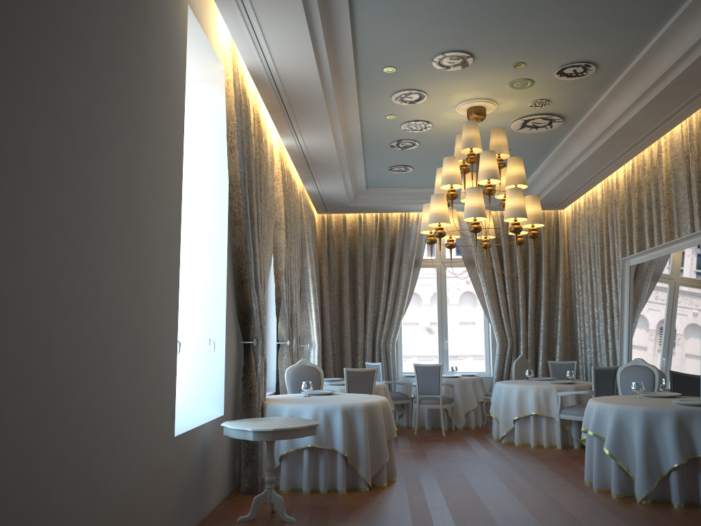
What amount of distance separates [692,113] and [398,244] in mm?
6105

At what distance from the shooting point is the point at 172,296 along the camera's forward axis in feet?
14.2

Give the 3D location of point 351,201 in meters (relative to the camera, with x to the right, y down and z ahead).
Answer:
(0.02, -1.17, 11.59)

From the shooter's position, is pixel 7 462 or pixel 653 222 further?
pixel 653 222

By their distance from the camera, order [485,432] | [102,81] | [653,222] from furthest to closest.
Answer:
[485,432], [653,222], [102,81]

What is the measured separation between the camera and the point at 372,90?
7027 mm

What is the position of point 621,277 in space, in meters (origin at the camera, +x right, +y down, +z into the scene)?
(3.91, 0.21, 8.77)

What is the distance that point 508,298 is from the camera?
11.9m

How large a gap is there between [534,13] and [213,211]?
3.47 meters

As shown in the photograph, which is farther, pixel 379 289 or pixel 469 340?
pixel 469 340

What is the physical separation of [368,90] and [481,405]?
20.0 ft

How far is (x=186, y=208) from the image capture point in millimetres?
5952

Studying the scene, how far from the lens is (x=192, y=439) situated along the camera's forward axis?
15.4 ft

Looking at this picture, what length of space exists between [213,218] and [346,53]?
2092 millimetres

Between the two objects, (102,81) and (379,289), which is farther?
(379,289)

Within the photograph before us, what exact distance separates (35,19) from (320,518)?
4.08m

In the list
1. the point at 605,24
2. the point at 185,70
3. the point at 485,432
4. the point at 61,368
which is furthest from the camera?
the point at 485,432

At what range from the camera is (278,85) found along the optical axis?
627 cm

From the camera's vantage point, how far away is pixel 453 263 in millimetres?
12578

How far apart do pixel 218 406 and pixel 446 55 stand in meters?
4.11

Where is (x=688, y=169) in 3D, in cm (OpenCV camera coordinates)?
(416, -115, 748)

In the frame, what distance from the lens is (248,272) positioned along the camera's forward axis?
610 cm

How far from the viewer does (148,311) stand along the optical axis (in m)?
3.85
